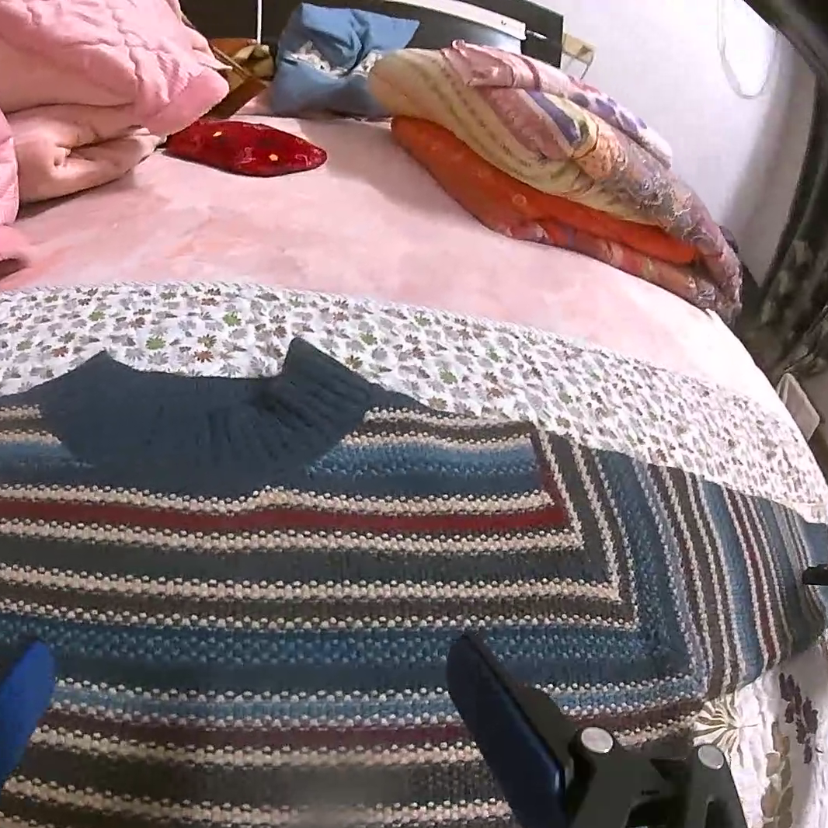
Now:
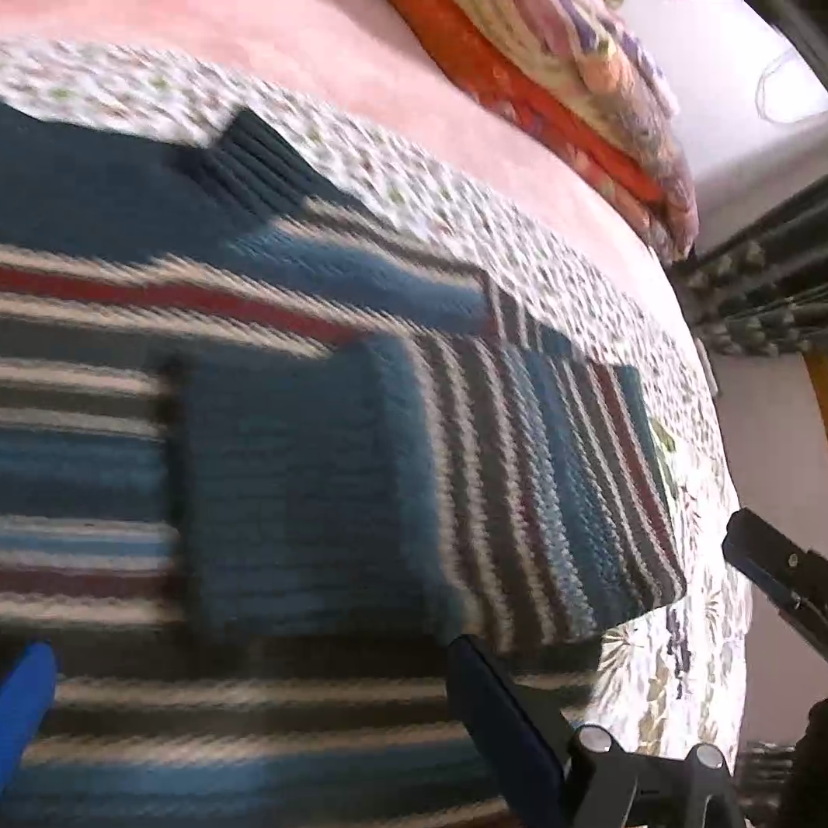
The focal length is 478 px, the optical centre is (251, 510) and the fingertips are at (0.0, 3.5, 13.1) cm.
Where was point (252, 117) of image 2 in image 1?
[311, 348]
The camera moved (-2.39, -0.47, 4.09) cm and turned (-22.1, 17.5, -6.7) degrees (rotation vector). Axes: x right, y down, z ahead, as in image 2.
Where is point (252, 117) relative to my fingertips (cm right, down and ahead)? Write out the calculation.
Match in image 1: (311, 348)
Lens distortion: large, but it mostly cancels out here
Without the rotation = (311, 348) rotated by (22.1, -17.5, 6.7) degrees = (195, 97)
Parallax in x = 195 - 252 = -57 px
Pixels from centre = 195 - 251 = -56 px
Depth = (focal length * move right - pixels from centre * move ahead) / parallax = (478 * (-2.39) - (-56) * 4.09) / (-57) = (-1142.42 - (-229.04)) / (-57) = -913.38 / (-57) = 16.0 cm
Right of the camera ~ 0.0 cm
Down from the camera ~ -17.6 cm
From the fingertips = (right, down, depth) - fingertips = (0.0, -17.6, 16.0) - (0.0, 3.5, 13.1) = (0.0, -21.1, 2.9) cm
Between the fingers? no
